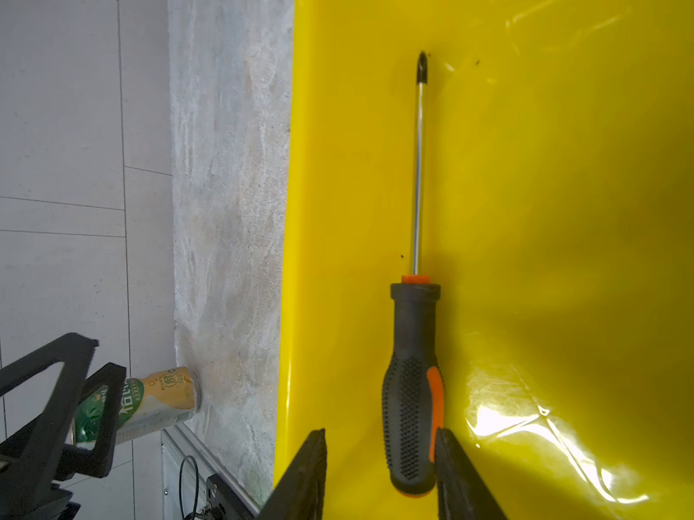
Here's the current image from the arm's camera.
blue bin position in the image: no blue bin visible
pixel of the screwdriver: (414, 359)
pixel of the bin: (609, 203)
